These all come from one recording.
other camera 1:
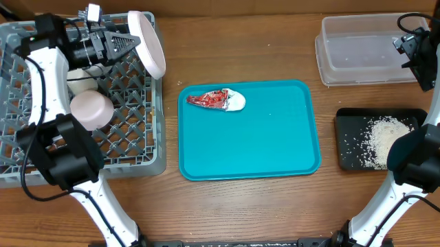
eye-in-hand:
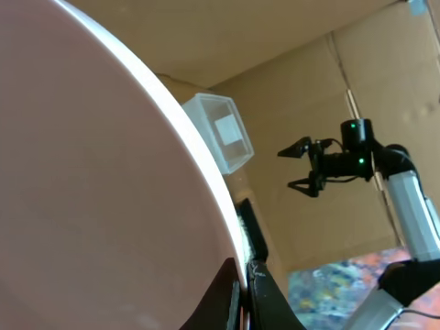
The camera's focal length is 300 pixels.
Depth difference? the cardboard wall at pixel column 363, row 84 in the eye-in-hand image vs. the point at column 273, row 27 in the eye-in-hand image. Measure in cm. 28.8 cm
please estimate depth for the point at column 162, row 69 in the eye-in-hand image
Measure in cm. 73.8 cm
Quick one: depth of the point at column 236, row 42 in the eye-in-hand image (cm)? 72.5 cm
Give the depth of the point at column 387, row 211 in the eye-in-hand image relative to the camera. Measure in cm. 104.4 cm
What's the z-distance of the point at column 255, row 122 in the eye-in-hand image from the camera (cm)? 114.7 cm
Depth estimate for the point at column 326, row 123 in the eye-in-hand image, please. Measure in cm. 106.6 cm
